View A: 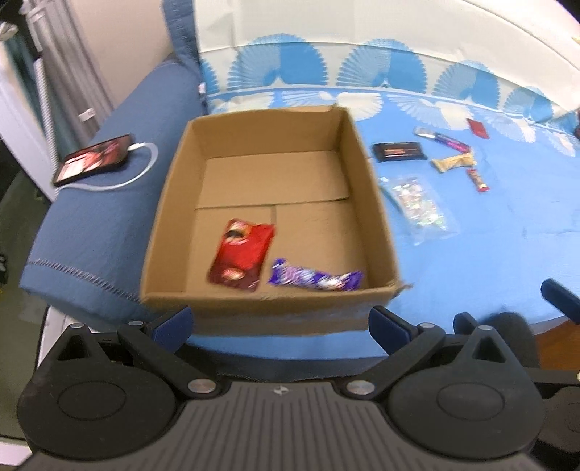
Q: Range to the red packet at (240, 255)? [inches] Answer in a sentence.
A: The camera is separated from the red packet at (240, 255) by 15.3 inches.
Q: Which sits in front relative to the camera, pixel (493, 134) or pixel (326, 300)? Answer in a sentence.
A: The nearer to the camera, of pixel (493, 134) and pixel (326, 300), is pixel (326, 300).
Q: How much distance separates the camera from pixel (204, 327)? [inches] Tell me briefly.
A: From the lens, pixel (204, 327) is about 13.0 inches away.
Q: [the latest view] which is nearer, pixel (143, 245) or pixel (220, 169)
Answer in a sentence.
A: Between pixel (143, 245) and pixel (220, 169), the one that comes first in depth is pixel (143, 245).
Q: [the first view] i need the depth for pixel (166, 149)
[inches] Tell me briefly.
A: Measured from the camera, pixel (166, 149) is 17.1 inches away.
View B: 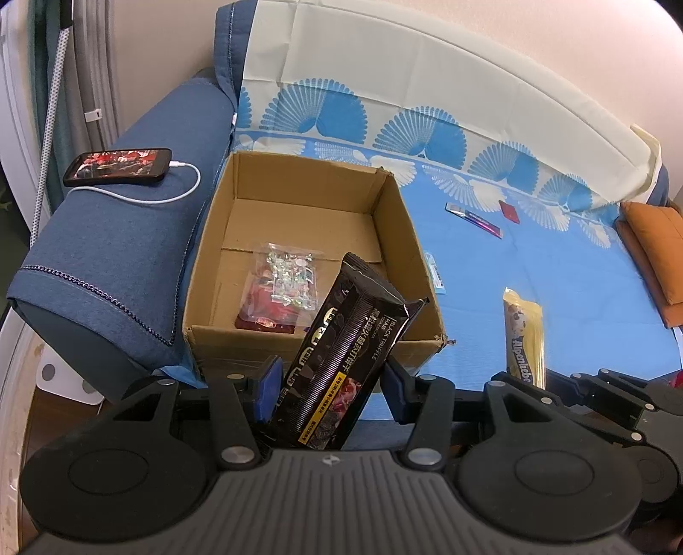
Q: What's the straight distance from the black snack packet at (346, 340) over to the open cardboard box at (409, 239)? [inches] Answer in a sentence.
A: distance from the black snack packet at (346, 340) to the open cardboard box at (409, 239) is roughly 13.1 inches
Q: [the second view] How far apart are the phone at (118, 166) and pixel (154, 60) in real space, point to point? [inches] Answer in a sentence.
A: The distance from the phone at (118, 166) to pixel (154, 60) is 27.4 inches.
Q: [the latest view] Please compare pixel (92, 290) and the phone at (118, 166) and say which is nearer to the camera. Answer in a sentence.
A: In the depth comparison of pixel (92, 290) and the phone at (118, 166), the closer one is pixel (92, 290).
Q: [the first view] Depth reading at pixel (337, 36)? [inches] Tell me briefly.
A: From the lens, pixel (337, 36) is about 21.2 inches away.
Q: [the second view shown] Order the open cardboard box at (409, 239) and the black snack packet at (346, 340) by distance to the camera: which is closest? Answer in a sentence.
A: Of the open cardboard box at (409, 239) and the black snack packet at (346, 340), the lower depth value goes to the black snack packet.
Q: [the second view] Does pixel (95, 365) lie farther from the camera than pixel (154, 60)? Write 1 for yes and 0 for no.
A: 0
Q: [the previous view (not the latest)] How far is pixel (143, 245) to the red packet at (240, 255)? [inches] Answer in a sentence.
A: The distance of pixel (143, 245) from the red packet at (240, 255) is about 5.8 inches.
